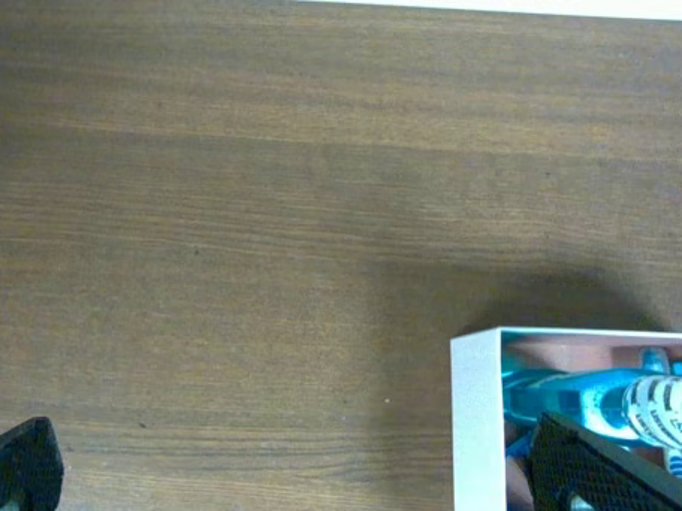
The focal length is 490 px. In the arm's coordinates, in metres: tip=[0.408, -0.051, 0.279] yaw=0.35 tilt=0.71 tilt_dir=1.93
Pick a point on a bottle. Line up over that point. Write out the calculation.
Bottle: at (627, 405)
Where the gripper would land: (299, 407)
Error right in the image ≈ 0.161 m
Error up in the image ≈ 0.005 m
Image right, in the arm's axes = (cos(yaw), sin(yaw)) = (cos(0.35), sin(0.35)) = (0.939, 0.343)
Image up, in the arm's axes = (-sin(yaw), cos(yaw)) = (-0.343, 0.939)
Move = error right × image right + error up × image up = 0.161 × (0.939, 0.343) + 0.005 × (-0.343, 0.939) = (0.149, 0.060) m
Target = tip + move = (0.408, -0.051) + (0.149, 0.060) = (0.557, 0.009) m
Distance to move = √(0.149² + 0.060²) = 0.161 m
Lined up before the move (within 0.02 m)? 0.161 ≥ 0.02, so no
